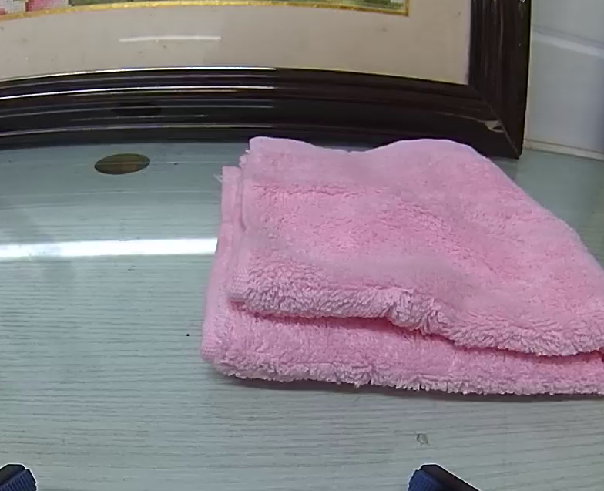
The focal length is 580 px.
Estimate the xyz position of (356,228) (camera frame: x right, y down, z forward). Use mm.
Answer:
(22, -7, 230)

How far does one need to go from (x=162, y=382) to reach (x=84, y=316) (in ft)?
0.168

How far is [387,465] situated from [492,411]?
0.049 meters

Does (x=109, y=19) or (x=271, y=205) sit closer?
(x=271, y=205)

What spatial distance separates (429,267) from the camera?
8.15 inches

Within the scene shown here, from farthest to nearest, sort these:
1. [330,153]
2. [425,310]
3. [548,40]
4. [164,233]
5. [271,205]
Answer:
1. [548,40]
2. [330,153]
3. [164,233]
4. [271,205]
5. [425,310]

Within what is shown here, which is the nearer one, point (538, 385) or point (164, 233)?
point (538, 385)

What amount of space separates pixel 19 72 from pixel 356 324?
1.013 ft

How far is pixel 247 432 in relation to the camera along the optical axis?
173 millimetres

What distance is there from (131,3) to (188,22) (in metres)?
0.041

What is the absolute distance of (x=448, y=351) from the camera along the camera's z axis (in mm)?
185

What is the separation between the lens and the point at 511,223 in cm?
25.2

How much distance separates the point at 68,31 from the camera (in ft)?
1.152

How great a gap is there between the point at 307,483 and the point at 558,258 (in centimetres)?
14.0

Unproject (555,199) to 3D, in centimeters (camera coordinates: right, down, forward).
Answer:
(17.2, -3.6, 36.4)

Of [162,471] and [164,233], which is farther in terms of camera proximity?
[164,233]

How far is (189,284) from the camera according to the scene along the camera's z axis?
0.241m

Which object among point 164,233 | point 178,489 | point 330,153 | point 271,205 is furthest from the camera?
point 330,153

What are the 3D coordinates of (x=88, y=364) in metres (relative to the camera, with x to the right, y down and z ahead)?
(-0.076, 0.042, 0.192)

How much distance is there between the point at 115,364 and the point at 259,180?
0.107 m

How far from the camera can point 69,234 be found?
0.891 feet

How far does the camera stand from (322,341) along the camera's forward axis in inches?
7.15

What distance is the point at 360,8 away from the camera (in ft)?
1.209
